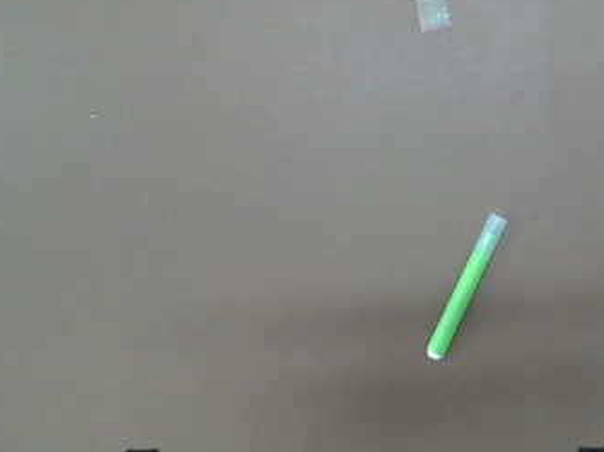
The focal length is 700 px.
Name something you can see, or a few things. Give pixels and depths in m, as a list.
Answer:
- green pen (465, 284): 0.565 m

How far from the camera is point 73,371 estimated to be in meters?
0.662

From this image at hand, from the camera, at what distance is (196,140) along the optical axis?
609mm

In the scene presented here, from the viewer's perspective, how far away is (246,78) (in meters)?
0.593

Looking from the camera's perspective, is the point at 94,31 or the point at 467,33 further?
the point at 94,31

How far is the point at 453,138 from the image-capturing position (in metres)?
0.562

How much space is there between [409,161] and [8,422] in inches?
16.98

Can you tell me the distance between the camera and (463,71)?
0.553 metres

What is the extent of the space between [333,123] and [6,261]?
0.315 metres

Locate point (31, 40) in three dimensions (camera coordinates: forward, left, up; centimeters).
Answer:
(62.9, 22.6, 15.8)

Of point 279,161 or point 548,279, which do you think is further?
point 279,161

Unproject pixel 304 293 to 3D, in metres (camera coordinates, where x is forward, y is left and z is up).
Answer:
(0.606, -0.004, -0.057)

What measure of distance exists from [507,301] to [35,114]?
0.432m

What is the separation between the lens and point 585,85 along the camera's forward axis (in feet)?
1.749

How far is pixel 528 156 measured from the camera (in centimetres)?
55.0

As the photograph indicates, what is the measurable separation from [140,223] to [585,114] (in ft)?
1.264

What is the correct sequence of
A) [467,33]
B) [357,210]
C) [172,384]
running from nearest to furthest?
[467,33] < [357,210] < [172,384]

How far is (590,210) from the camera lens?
54.5 cm
